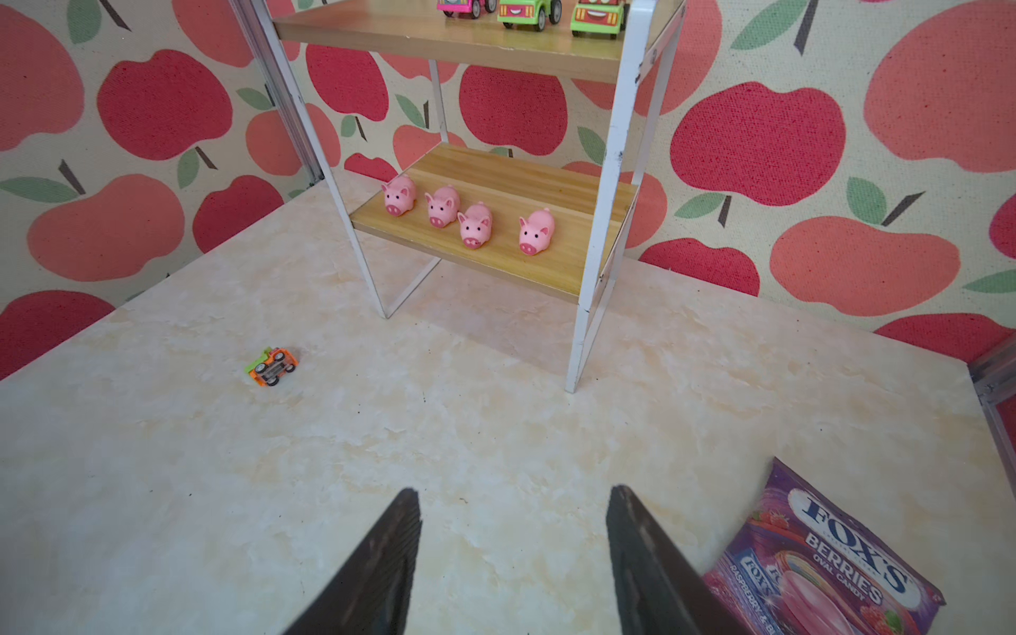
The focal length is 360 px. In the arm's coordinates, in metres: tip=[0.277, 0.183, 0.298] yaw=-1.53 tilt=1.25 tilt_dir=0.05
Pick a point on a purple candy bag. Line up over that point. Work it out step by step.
Purple candy bag: at (824, 567)
Going straight down, the gripper lands at: (520, 622)
Offset right in the picture ≈ 0.252 m
Offset up in the picture ≈ 0.027 m
Picture right, in the arm's axes = (cos(yaw), sin(yaw)) = (cos(-1.53), sin(-1.53)) = (0.041, -0.999)
Picture up, in the arm's axes = (-sin(yaw), cos(yaw)) = (0.999, 0.041)
Move = offset right × picture right + offset up × picture up = 0.252 × (0.041, -0.999) + 0.027 × (0.999, 0.041) = (0.037, -0.251) m
Goal = tip + move = (0.277, 0.183) + (0.037, -0.251) = (0.314, -0.068) m
Distance to move = √(0.037² + (-0.251)²) = 0.254 m
Lined up before the move (within 0.02 m)? 0.254 ≥ 0.02, so no
